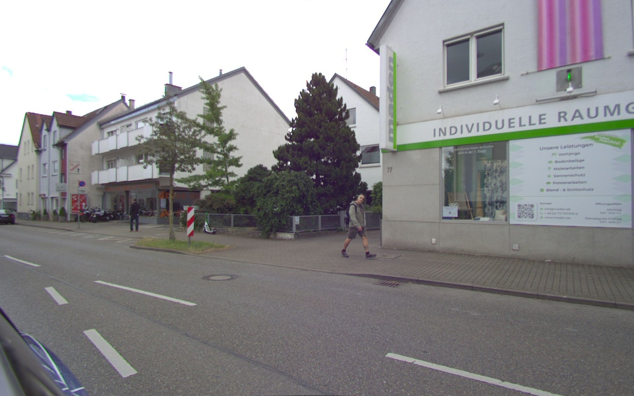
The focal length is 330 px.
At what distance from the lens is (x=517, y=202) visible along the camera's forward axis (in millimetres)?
8558

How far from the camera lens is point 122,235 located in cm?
1781

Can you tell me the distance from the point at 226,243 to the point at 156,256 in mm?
2957

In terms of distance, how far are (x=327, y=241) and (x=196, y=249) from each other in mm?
4700

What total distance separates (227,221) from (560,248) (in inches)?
618

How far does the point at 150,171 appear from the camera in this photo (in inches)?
945

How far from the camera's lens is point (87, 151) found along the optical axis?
31801mm

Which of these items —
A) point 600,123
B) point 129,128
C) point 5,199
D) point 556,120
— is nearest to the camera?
point 600,123

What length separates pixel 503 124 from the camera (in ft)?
29.0

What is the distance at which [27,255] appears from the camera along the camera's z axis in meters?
10.2

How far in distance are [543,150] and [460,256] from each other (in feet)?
10.8

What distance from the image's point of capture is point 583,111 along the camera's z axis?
305 inches

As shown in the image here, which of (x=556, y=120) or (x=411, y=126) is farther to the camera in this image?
(x=411, y=126)

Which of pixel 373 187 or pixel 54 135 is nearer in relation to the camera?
pixel 373 187

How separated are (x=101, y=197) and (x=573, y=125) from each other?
36.6 metres

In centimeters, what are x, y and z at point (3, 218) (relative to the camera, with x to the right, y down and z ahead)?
(-2834, 196, 3030)

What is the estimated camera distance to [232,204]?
750 inches

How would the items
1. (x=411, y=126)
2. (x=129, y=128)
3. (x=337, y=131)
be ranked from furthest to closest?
(x=129, y=128) → (x=337, y=131) → (x=411, y=126)

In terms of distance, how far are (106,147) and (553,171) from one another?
32135 millimetres

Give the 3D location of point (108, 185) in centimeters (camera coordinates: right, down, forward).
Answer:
(-1951, -102, 3154)

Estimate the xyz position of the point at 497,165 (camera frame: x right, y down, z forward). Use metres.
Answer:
(5.53, -0.90, 9.82)

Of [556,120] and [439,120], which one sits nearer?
[556,120]

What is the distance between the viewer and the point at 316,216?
17223 millimetres
